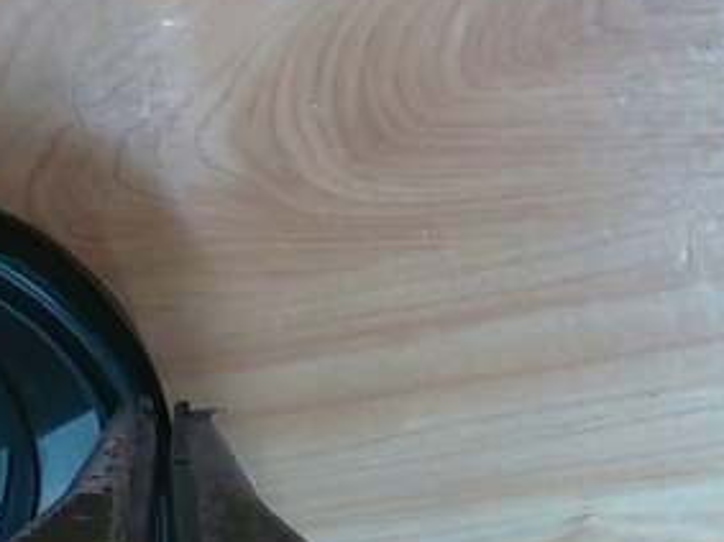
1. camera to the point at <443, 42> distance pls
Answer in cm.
approx. 16.9 centimeters
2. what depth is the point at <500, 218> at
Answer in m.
approx. 0.176 meters
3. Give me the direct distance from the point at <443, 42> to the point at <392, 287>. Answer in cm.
approx. 3.9 centimeters
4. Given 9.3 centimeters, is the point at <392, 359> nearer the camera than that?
no
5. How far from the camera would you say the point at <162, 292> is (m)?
approx. 0.179 meters
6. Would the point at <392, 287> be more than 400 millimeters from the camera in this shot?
no
